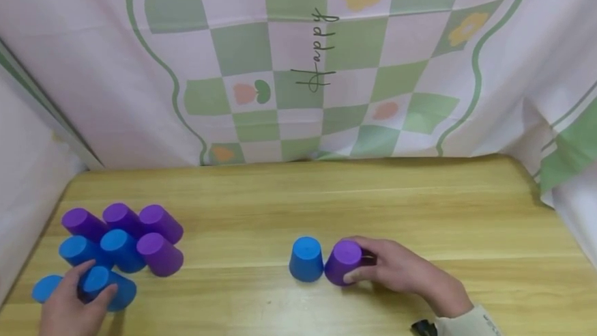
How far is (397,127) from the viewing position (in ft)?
2.16

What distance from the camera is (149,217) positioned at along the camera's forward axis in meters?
0.55

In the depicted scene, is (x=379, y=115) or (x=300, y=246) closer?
(x=300, y=246)

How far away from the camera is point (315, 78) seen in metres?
0.55

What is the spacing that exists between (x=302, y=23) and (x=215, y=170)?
1.349 feet

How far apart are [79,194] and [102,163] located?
0.294 feet

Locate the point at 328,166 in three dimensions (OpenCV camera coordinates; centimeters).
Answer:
(6.7, -0.3, 74.6)

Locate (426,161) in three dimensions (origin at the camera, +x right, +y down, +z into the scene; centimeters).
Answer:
(28.4, -1.5, 74.0)

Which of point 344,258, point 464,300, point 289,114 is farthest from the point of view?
point 289,114

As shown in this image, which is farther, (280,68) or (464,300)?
(280,68)

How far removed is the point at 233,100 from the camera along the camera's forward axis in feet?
1.91

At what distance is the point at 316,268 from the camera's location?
1.725ft

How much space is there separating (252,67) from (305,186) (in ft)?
0.97

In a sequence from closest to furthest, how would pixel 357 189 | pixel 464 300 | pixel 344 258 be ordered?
pixel 464 300
pixel 344 258
pixel 357 189

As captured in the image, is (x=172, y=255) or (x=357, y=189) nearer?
(x=172, y=255)

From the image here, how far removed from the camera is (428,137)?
64.6 centimetres

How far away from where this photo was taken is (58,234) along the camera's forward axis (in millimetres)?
617

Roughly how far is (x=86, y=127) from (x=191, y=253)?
1.129 feet

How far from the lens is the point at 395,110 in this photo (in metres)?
0.64

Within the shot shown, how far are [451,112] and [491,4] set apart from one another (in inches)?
7.54

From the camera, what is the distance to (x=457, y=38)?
0.51m

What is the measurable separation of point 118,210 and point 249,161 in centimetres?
29.6

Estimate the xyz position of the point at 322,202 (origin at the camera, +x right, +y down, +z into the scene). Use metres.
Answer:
(0.049, 0.077, 0.665)
